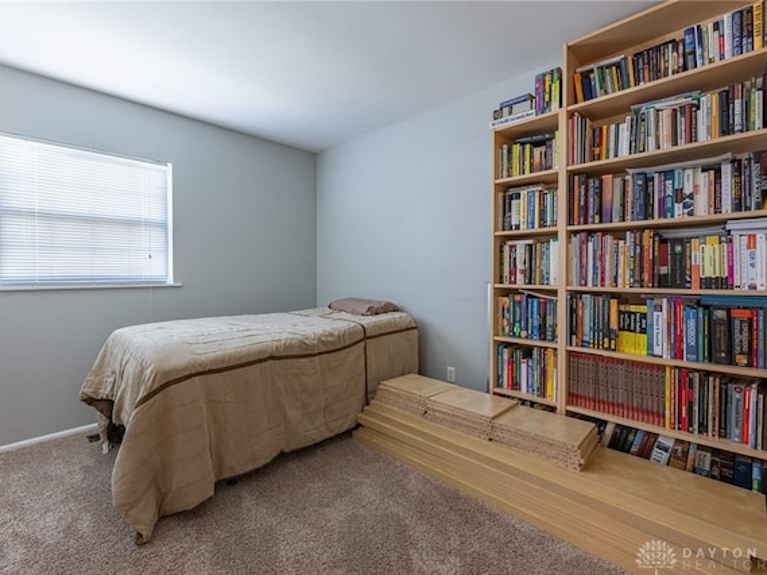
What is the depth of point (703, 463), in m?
1.584
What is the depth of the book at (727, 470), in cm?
153.5
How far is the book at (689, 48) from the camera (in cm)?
161.7
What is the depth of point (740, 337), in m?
1.477
